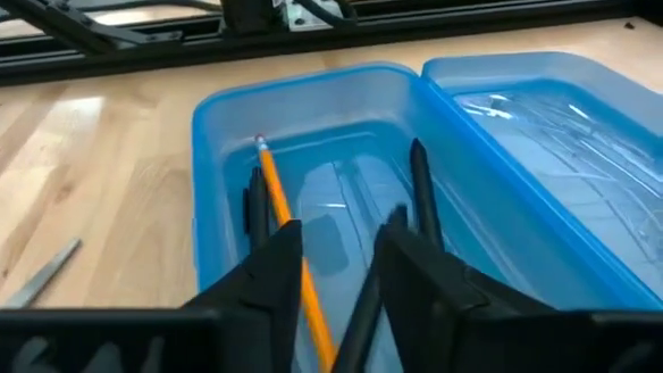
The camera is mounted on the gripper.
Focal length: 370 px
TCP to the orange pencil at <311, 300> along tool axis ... 3 centimeters
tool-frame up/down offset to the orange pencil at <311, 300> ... 5 centimeters down
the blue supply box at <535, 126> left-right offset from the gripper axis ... 14 centimeters right
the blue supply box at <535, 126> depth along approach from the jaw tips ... 13 centimeters
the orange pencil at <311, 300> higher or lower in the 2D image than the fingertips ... lower
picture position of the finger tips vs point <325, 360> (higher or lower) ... higher
